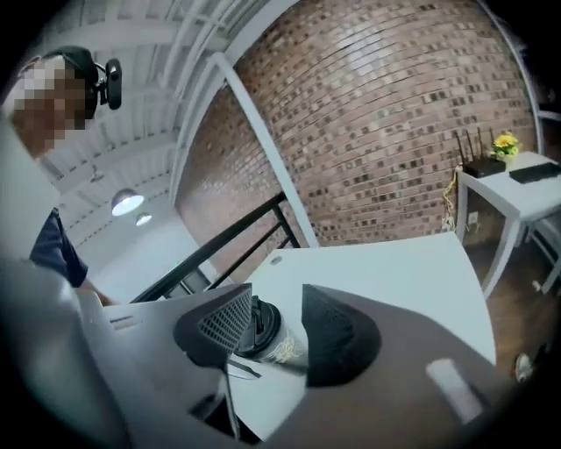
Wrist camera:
What is the direct line distance between the surface at column 209, row 180 and the surface at column 280, row 168?
(1) 325 centimeters (2) 152 centimeters
Answer: (2)
How far would I have to move to get from the surface at column 354, row 311 to the surface at column 292, row 261 in a straight line?
(1) 52 centimeters (2) 15 centimeters (3) 28 centimeters (4) 96 centimeters
Answer: (1)
How much is the distance from the surface at column 339, row 117 to the surface at column 328, row 253?
(1) 627 centimeters (2) 167 centimeters (3) 323 centimeters (4) 86 centimeters
Answer: (4)
Compare the depth of the surface at column 354, row 311 and the surface at column 280, row 168. Which is farther?
(1) the surface at column 354, row 311 (2) the surface at column 280, row 168
Answer: (2)
i need the depth for the surface at column 329, row 235
(1) 271 centimeters (2) 124 centimeters
Answer: (2)
Taking 40 centimeters as the threshold, is the surface at column 292, row 261 beyond it from the camera?
(1) No (2) Yes
Answer: (2)
The surface at column 339, row 117 or the surface at column 209, row 180, which one's closer?
(1) the surface at column 339, row 117 (2) the surface at column 209, row 180
Answer: (1)
